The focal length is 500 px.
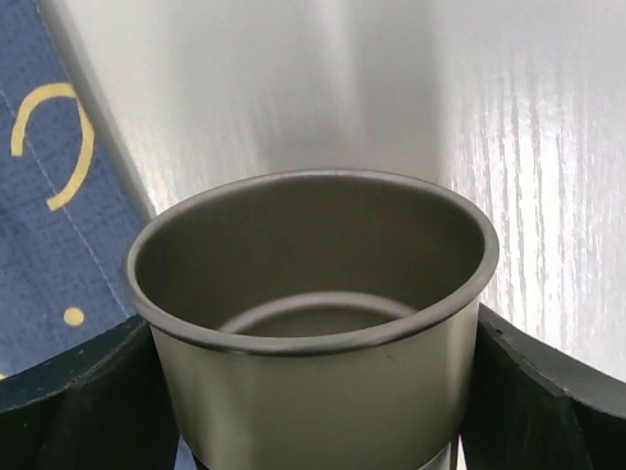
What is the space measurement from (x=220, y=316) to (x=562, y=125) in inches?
4.16

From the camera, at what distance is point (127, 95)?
142 millimetres

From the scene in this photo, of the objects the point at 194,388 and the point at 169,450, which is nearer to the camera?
the point at 194,388

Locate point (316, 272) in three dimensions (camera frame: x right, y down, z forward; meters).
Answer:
(0.001, 0.011, 0.141)

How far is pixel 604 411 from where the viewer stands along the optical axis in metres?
0.063

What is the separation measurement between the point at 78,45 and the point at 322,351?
0.114 m

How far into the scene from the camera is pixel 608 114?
13.0 centimetres

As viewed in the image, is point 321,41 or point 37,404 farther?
point 321,41

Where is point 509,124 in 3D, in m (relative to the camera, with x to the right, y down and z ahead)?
(0.054, -0.030, 0.134)

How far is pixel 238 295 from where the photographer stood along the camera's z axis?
13.6 centimetres

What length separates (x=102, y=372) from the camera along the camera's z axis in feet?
0.286

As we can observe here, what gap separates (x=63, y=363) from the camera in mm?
92

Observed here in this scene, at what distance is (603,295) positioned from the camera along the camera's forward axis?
0.148m

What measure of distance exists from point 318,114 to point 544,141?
0.206ft

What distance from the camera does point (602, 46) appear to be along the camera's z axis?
124 mm

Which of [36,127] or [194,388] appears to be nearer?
[194,388]

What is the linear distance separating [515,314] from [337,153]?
74 mm

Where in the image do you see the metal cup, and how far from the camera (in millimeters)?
(311,342), 78 millimeters
